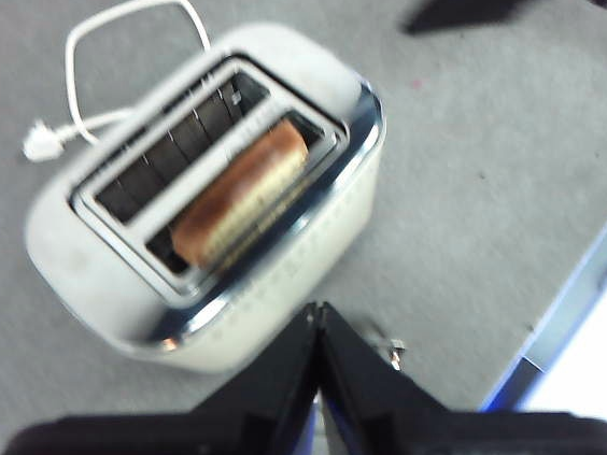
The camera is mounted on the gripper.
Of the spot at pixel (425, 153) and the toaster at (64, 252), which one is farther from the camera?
the spot at pixel (425, 153)

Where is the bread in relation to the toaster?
The bread is sitting in one of the toaster's two slots.

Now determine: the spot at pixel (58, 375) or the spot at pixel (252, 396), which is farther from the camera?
the spot at pixel (58, 375)

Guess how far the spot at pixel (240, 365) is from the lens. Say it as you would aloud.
four hundred sixty-six millimetres

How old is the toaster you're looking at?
I can't tell its age from a photo.

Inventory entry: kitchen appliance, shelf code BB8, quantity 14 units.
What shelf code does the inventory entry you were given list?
The entry lists shelf code BB8.

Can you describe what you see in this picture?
I see a white and silver toaster with a piece of bread in it, lying on a grey surface with its white cord and plug beside it, and dark gripper parts at the bottom edge.

